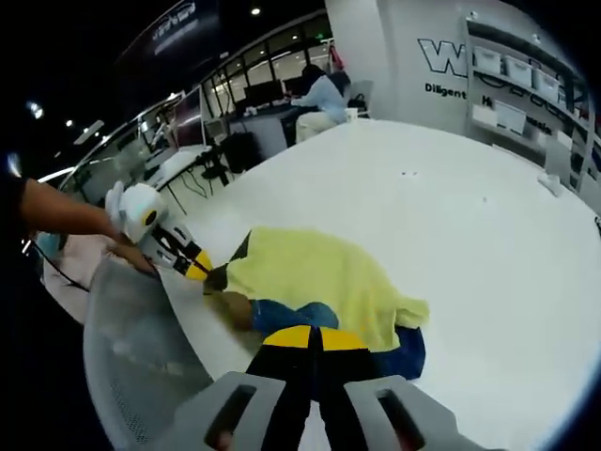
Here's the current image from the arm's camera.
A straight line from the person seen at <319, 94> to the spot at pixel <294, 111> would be 0.4 m long.
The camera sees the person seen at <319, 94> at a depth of 1.7 m.
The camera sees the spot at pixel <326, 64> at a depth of 1.8 m.
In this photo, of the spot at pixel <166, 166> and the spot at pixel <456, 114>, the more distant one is the spot at pixel <456, 114>.
